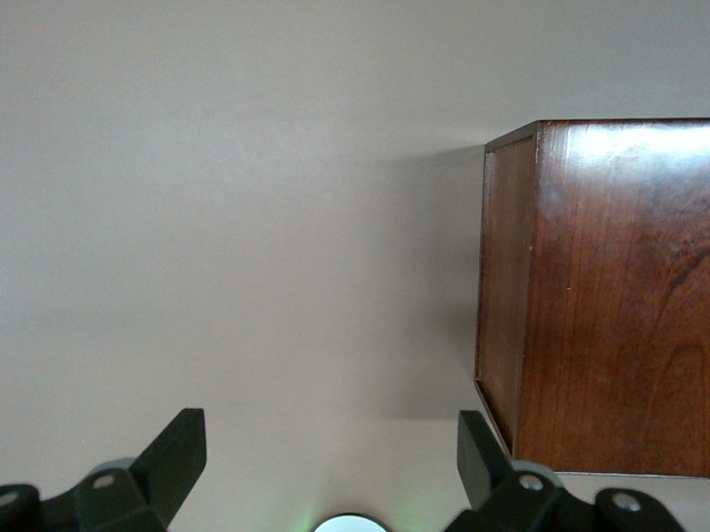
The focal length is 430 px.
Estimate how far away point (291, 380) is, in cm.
65.8
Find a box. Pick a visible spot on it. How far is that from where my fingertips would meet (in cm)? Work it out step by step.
Where the fingertips would meet: at (331, 433), depth ≈ 16.4 cm
Box: at (599, 289), depth ≈ 39.4 cm
Ahead = object depth - fingertip depth = 39.4 - 16.4 = 23.0 cm
Right of the fingertips ≈ 23.3 cm
Down from the fingertips ≈ -4.5 cm
Straight-line distance = √(ahead² + right² + down²) = √(23.0² + 23.3² + (-4.5)²) = 33.0 cm
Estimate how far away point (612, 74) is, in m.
0.55
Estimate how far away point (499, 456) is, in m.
0.12
